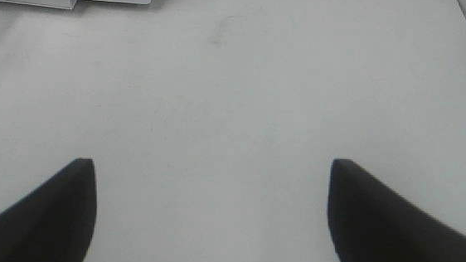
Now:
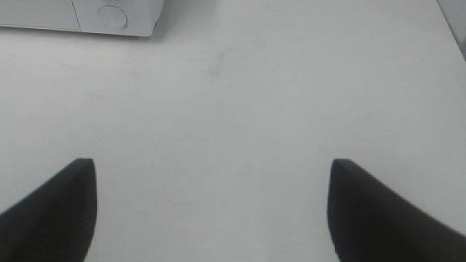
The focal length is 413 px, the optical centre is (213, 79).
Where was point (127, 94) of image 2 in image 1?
[126, 61]
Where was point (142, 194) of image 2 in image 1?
[141, 160]
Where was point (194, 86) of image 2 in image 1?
[194, 54]
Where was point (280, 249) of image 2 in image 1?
[280, 214]
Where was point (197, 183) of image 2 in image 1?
[197, 149]
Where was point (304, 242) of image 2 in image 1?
[305, 207]
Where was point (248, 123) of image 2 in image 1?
[249, 91]
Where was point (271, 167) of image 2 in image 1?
[272, 134]
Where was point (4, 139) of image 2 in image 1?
[1, 105]
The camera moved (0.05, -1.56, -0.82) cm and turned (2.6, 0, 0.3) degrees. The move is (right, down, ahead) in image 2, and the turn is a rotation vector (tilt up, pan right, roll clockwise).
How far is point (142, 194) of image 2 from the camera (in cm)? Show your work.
Match in image 1: (141, 160)
Lens distortion: small
Corrected for the turn = (141, 160) rotated by (-2.6, 0, -0.3) degrees = (141, 180)
Disparity in y = 180 - 194 = -14 px
Pixels from centre = 180 - 79 = 101 px
Depth = (focal length * move down - pixels from centre * move ahead) / disparity = (413 * (-1.56) - 101 * (-0.82)) / (-14) = (-644.28 - (-82.82)) / (-14) = -561.46 / (-14) = 40.1 cm
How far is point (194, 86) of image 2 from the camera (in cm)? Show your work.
Match in image 1: (194, 54)
Lens distortion: small
Corrected for the turn = (194, 54) rotated by (-2.6, 0, -0.3) degrees = (194, 73)
Disparity in y = 73 - 86 = -13 px
Pixels from centre = 73 - 79 = -6 px
Depth = (focal length * move down - pixels from centre * move ahead) / disparity = (413 * (-1.56) - (-6) * (-0.82)) / (-13) = (-644.28 - 4.92) / (-13) = -649.2 / (-13) = 49.9 cm
